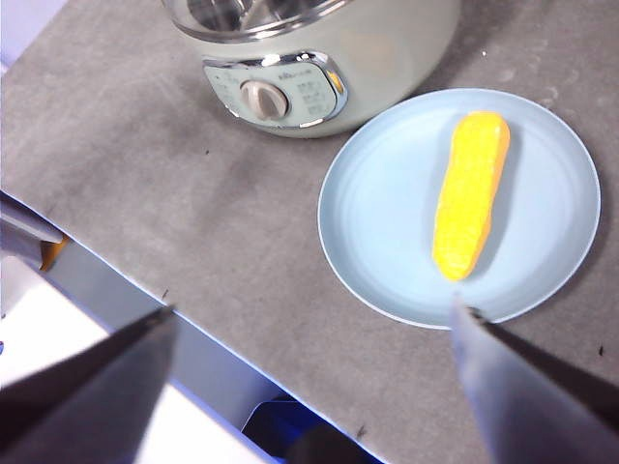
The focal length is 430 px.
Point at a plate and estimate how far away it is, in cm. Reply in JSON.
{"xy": [377, 214], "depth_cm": 36.3}
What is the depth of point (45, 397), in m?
0.077
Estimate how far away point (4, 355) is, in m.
0.439
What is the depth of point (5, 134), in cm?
62.4
